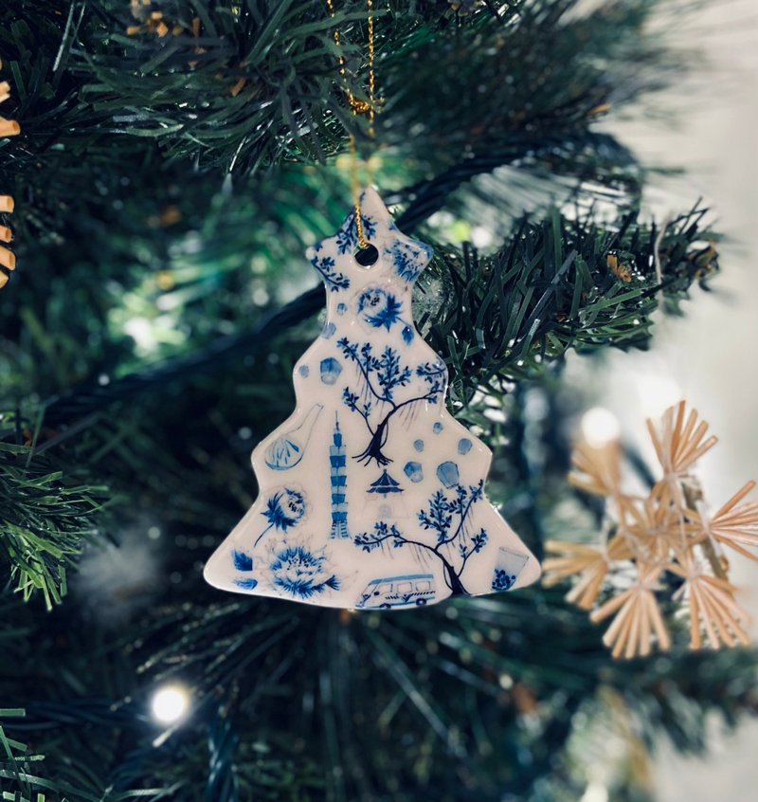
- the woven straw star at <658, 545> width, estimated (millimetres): 57
